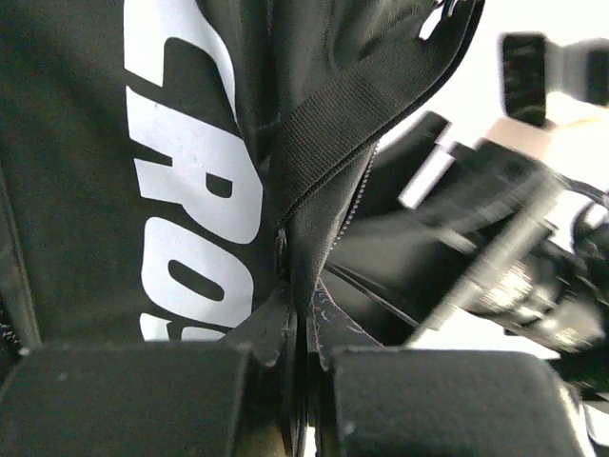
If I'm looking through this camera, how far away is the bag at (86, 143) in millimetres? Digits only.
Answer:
194
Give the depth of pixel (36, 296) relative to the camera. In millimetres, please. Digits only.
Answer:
215
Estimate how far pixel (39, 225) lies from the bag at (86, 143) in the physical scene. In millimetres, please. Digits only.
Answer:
53
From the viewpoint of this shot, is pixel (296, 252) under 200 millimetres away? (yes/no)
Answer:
yes
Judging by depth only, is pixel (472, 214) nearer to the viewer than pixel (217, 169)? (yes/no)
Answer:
yes
